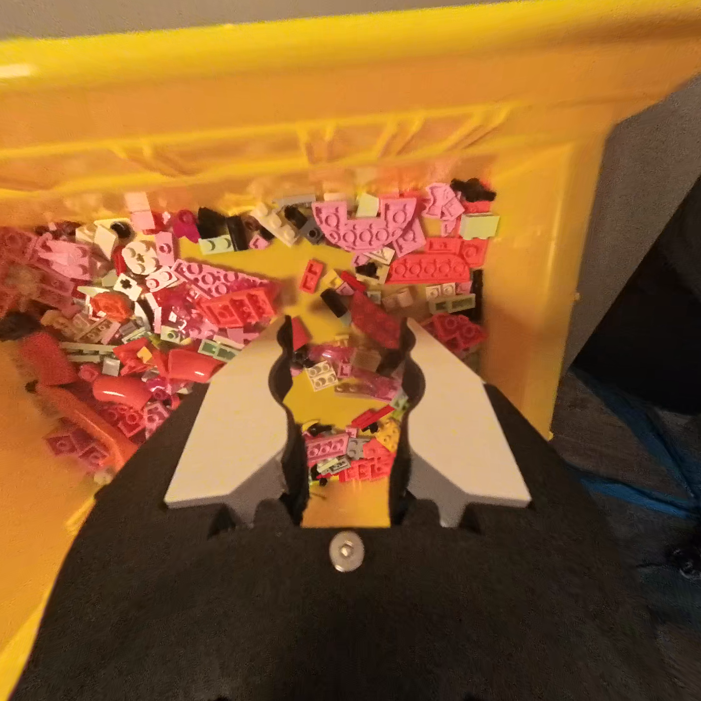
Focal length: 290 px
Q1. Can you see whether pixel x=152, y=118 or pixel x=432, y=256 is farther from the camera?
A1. pixel x=432, y=256

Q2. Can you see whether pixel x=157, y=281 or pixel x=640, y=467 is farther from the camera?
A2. pixel x=640, y=467

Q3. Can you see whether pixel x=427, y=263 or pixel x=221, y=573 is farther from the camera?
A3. pixel x=427, y=263

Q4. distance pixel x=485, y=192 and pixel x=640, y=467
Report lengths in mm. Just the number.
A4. 1621

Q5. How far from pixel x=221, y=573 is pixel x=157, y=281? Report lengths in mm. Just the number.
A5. 148

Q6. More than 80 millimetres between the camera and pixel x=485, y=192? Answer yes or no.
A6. yes

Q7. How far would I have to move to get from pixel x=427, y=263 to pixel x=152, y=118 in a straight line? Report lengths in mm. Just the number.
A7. 126

